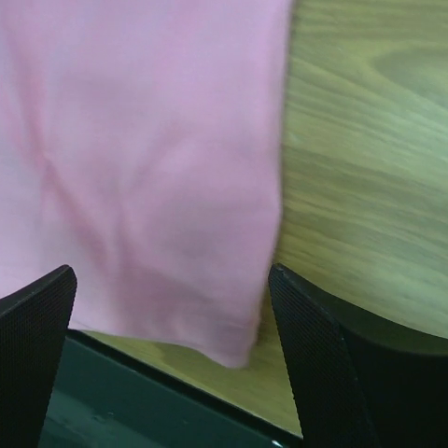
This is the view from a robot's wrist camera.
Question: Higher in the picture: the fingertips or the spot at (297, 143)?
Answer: the spot at (297, 143)

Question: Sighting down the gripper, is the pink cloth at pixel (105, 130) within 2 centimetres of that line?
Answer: no

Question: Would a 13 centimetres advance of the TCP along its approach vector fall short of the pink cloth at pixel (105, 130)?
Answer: no

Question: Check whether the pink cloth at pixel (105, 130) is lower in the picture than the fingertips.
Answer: no

